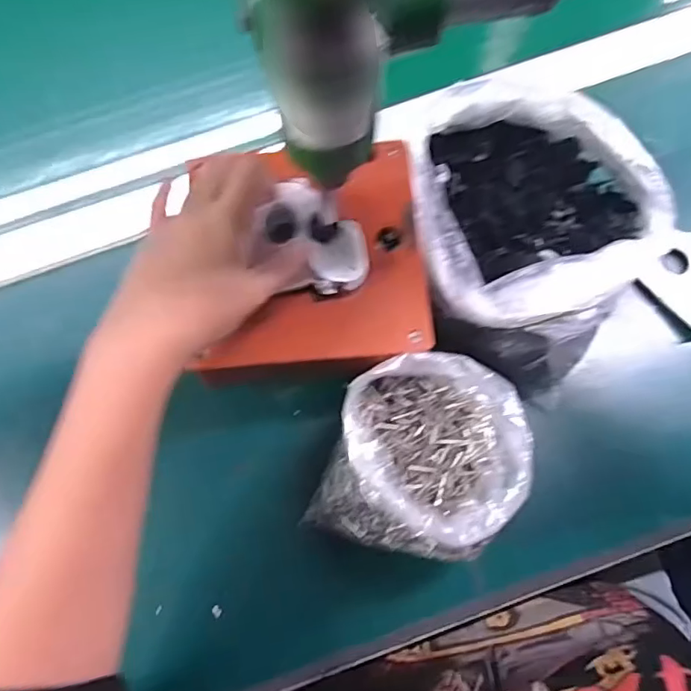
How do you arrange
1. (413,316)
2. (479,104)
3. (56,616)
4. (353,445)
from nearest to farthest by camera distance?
(56,616) < (353,445) < (413,316) < (479,104)

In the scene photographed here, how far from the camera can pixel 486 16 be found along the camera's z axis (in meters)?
0.225

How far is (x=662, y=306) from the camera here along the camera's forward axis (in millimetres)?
411

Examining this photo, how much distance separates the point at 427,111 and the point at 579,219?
0.139 m

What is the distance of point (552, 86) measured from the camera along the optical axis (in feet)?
1.642

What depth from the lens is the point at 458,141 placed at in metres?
0.432

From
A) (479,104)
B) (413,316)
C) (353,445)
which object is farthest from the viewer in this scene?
(479,104)

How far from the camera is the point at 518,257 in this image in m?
0.403

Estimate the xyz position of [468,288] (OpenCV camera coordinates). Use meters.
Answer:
(0.080, -0.036, 0.362)

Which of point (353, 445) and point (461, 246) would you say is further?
point (461, 246)

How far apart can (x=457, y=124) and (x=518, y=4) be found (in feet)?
0.607

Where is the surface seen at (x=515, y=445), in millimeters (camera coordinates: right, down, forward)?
(99, 59, 315)

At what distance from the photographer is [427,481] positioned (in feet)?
1.039

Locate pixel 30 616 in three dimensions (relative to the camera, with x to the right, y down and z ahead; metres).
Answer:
(-0.139, 0.120, 0.223)

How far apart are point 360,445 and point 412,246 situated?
5.22 inches

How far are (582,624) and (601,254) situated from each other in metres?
0.248

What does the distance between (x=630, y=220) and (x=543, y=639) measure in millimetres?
305

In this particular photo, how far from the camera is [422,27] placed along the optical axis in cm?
21.6

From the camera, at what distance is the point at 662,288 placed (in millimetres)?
412

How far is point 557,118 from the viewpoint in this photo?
404 mm

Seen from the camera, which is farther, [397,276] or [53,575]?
[397,276]

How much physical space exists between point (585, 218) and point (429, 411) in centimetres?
20.5

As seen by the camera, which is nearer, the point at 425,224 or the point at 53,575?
the point at 53,575
